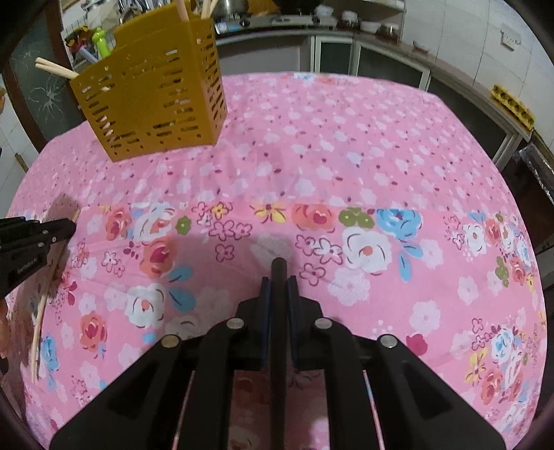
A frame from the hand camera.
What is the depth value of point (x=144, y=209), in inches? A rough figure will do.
6

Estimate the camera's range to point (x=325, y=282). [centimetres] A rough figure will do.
12

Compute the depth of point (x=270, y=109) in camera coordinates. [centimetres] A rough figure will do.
23

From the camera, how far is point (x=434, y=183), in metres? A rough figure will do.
0.17

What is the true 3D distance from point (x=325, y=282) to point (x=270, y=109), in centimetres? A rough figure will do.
20

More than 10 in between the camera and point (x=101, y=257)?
no

